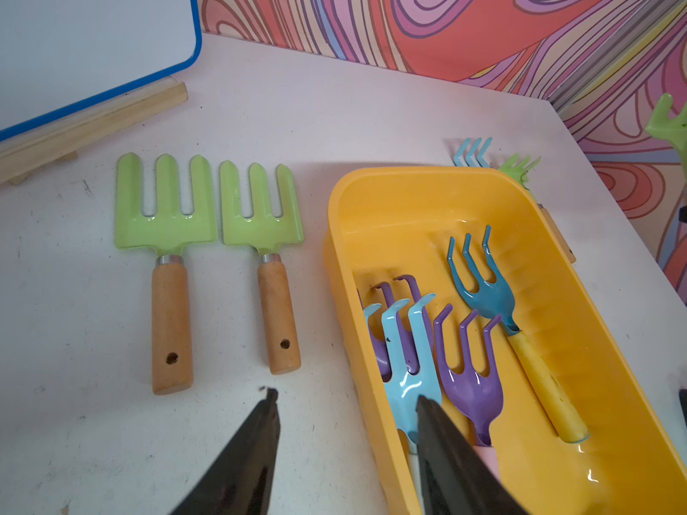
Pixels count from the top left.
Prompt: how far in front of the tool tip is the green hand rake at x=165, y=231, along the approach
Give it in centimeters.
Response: The green hand rake at x=165, y=231: 14.7 centimeters.

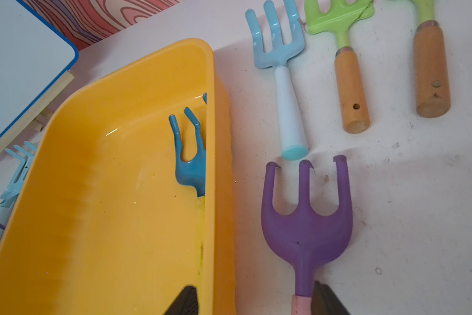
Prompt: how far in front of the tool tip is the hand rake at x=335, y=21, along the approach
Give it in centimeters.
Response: The hand rake at x=335, y=21: 26.2 centimeters.

